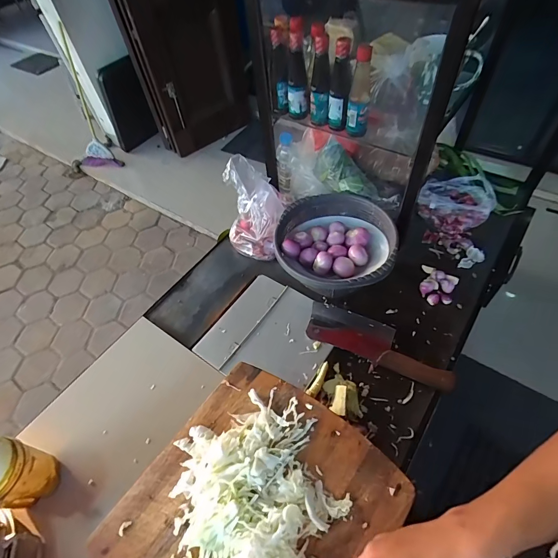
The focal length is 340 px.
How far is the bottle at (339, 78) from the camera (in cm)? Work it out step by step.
Endpoints: (345, 37), (336, 130)
Actual size ≈ 17.8 cm
Size in pixels = √((345 − 336)² + (130 − 37)²) = 93 px
Depth = focal length × actual size ÷ size in pixels = 340 × 17.8 ÷ 93 = 65.1 cm
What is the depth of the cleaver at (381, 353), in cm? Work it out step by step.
Endpoints: (310, 317), (454, 375)
Actual size ≈ 30.1 cm
Size in pixels = √((454 − 310)² + (375 − 317)²) = 155 px
Depth = focal length × actual size ÷ size in pixels = 340 × 30.1 ÷ 155 = 66.0 cm
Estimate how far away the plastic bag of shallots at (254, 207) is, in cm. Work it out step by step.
Endpoints: (243, 156), (256, 259)
Actual size ≈ 24.7 cm
Size in pixels = √((256 − 243)² + (259 − 156)²) = 104 px
Depth = focal length × actual size ÷ size in pixels = 340 × 24.7 ÷ 104 = 80.8 cm
